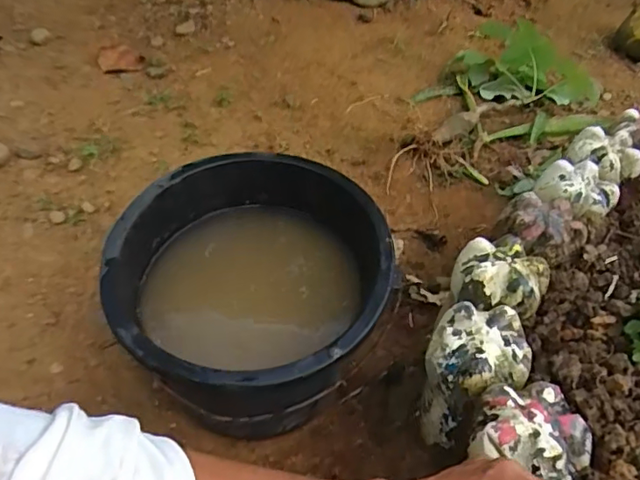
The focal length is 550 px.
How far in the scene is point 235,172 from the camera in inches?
24.38

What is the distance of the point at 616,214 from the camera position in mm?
642

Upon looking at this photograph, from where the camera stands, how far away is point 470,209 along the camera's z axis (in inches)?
35.06

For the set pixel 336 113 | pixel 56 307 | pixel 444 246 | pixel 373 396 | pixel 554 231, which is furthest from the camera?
pixel 336 113

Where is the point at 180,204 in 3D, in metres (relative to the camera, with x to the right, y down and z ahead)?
(-0.151, -0.039, 0.610)

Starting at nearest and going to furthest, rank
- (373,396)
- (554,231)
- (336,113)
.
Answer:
1. (554,231)
2. (373,396)
3. (336,113)

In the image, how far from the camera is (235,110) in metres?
1.071

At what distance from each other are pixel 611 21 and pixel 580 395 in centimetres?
148.4

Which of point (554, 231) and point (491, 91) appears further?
point (491, 91)

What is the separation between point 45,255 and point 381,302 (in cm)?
53.7

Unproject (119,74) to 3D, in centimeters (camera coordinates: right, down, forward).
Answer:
(-42.1, -34.8, 118.7)

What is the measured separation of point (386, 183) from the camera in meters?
0.934

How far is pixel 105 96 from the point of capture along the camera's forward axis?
112.5cm

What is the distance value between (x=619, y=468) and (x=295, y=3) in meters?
1.293

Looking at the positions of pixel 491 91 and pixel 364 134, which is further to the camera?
pixel 491 91

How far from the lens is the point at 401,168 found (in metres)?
0.955

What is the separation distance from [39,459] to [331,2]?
1.362 metres

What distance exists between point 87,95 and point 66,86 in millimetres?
67

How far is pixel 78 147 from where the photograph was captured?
974 mm

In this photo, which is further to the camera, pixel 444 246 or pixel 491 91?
pixel 491 91

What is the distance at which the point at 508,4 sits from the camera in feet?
5.146

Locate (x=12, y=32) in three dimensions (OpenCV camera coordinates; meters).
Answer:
(-0.687, -0.464, 1.274)

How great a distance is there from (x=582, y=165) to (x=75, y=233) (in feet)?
2.320
